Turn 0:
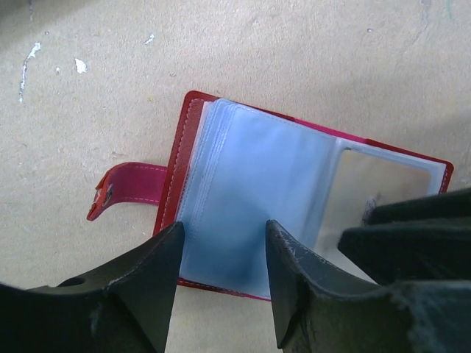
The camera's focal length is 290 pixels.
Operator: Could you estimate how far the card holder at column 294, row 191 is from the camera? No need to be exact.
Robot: 0.15 m, roughly.
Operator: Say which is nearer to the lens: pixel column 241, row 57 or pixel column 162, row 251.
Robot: Pixel column 162, row 251 is closest.
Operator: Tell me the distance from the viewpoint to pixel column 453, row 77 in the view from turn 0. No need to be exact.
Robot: The depth is 0.16 m.
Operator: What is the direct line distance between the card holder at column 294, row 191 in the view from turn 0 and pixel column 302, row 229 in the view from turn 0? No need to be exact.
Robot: It's about 0.02 m.
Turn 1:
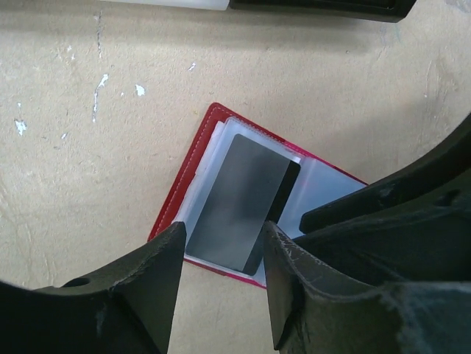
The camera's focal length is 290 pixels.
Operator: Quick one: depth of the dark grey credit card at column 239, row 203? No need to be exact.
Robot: Looks like 0.19 m.
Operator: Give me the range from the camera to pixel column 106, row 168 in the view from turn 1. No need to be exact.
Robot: Depth: 0.18 m.
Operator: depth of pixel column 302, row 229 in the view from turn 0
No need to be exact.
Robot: It's about 0.15 m away.
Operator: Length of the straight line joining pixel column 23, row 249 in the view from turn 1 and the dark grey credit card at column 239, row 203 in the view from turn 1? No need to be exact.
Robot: It comes to 0.13 m.
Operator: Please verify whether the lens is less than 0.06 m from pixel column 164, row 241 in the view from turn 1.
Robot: no
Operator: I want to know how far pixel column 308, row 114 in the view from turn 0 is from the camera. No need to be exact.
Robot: It's roughly 0.16 m from the lens.
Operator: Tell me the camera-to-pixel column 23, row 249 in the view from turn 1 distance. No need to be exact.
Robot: The depth is 0.17 m.
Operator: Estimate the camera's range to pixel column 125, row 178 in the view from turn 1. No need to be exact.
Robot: That's 0.18 m.
